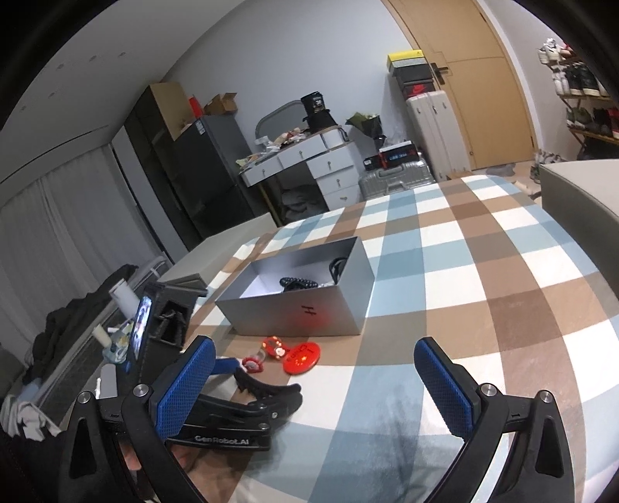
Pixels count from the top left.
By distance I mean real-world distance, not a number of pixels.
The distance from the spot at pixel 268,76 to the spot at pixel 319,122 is 0.90 metres.
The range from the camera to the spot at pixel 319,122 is 1.55 metres.
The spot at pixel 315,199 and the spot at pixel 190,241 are 1.72 metres apart.
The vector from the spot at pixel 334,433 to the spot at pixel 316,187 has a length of 2.11 metres.
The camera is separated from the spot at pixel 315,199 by 2.04 metres.
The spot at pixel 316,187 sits 2.07 metres from the camera.
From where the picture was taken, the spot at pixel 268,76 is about 1.70 metres away.
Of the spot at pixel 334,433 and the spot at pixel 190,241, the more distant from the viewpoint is the spot at pixel 190,241.
